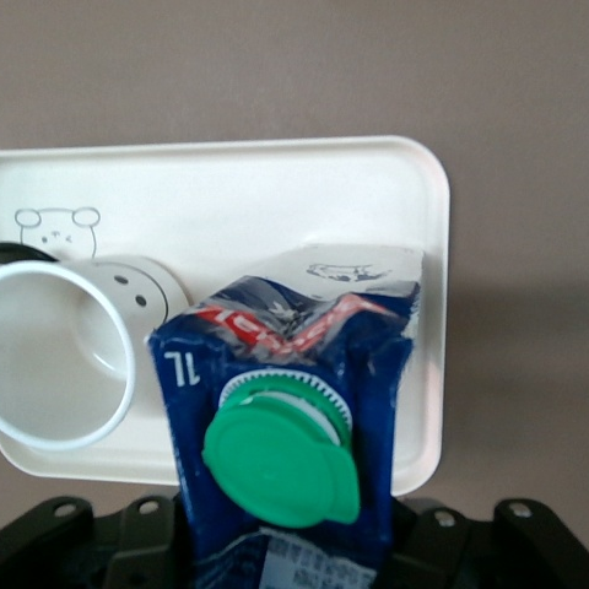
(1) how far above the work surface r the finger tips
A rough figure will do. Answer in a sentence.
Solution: To bring its tips level with the work surface, the hand must descend 0.14 m.
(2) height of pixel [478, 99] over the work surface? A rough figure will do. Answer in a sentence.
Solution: Measured up from the work surface, pixel [478, 99] is at 0.00 m.
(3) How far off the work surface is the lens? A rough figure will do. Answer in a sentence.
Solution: The lens's height over the work surface is 0.29 m.
